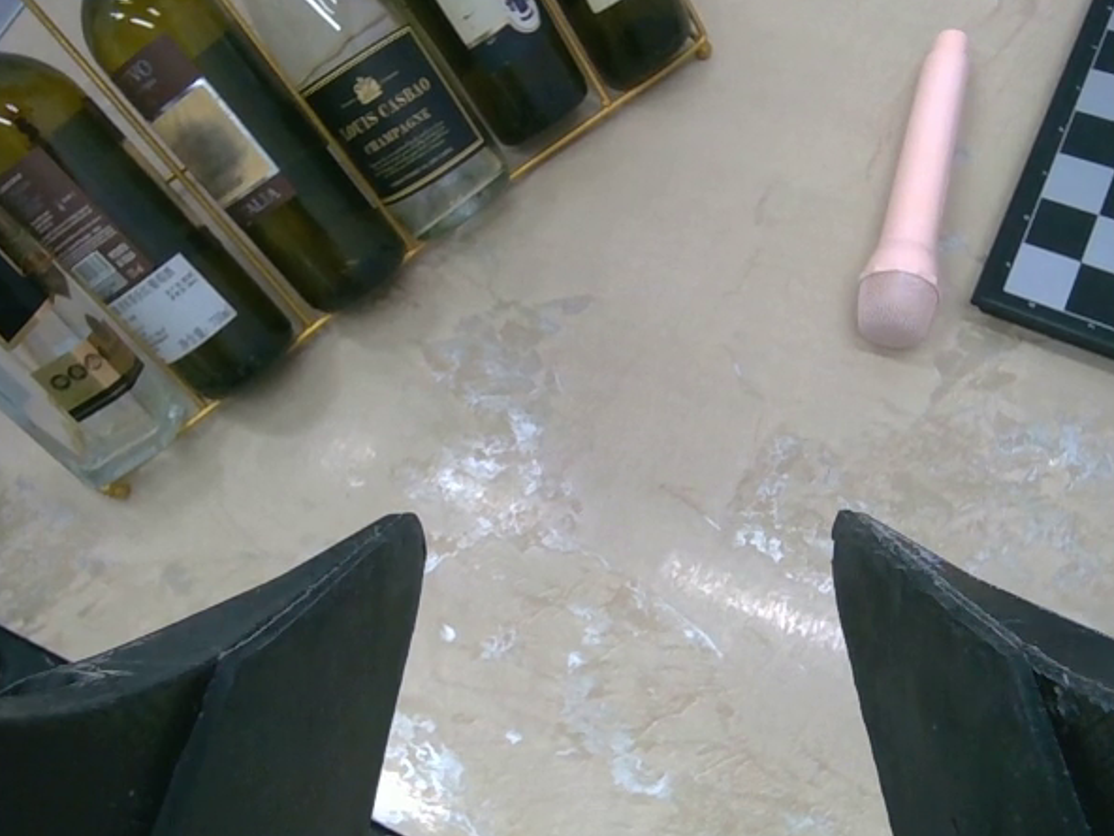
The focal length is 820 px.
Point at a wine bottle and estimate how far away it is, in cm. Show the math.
Pixel: (190, 72)
Edges: (185, 162), (281, 82)
Size in the image = sqrt((281 - 185)**2 + (162 - 82)**2) = 125 px
Physical size ~ 7.1 cm
Depth = focal length * physical size / size in the image = 820 * 7.1 / 125 = 46.6 cm
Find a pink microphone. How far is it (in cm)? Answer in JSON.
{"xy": [900, 296], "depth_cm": 46.8}
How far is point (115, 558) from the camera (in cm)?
51.9
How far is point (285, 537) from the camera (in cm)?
51.1
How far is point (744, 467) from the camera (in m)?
0.493
